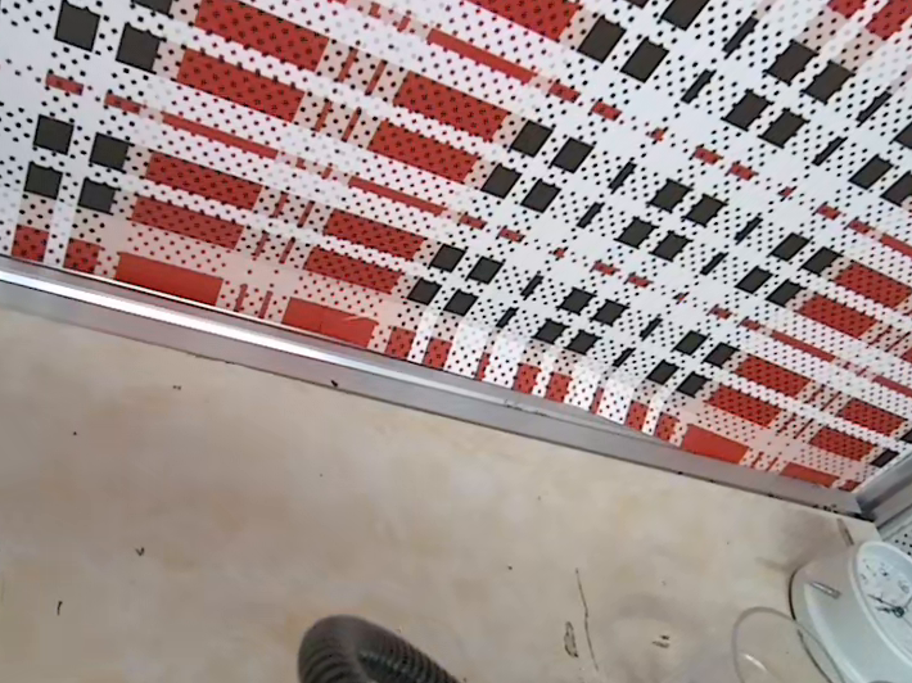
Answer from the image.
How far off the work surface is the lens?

~38.9 centimetres

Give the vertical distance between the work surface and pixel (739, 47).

~26.3 centimetres

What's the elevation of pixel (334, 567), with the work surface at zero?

~0.0 centimetres

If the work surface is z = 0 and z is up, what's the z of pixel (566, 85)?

~20.5 centimetres

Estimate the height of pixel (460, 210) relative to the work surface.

~10.4 centimetres

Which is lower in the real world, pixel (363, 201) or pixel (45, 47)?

pixel (363, 201)

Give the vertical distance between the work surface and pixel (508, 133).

~16.5 centimetres

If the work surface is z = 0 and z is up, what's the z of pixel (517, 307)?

~4.6 centimetres

